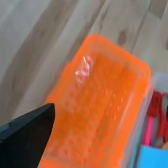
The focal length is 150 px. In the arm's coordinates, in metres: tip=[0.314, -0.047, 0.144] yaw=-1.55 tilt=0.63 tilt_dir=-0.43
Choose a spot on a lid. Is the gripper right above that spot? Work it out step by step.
Lid: pixel (99, 103)
Going straight down, the gripper lands at: (78, 115)
Gap right in the picture ≈ 0.036 m
Gap up in the picture ≈ 0.020 m
Picture right, in the arm's axes = (cos(yaw), sin(yaw)) = (cos(-1.55), sin(-1.55)) = (0.021, -1.000)
Picture up, in the arm's axes = (-sin(yaw), cos(yaw)) = (1.000, 0.021)
Move = gap right × picture right + gap up × picture up = 0.036 × (0.021, -1.000) + 0.020 × (1.000, 0.021) = (0.021, -0.036) m
Target = tip + move = (0.314, -0.047) + (0.021, -0.036) = (0.335, -0.083) m
Length of the move = √(0.021² + (-0.036)²) = 0.042 m
Lined up (within 0.02 m)? 0.042 ≥ 0.02, so no
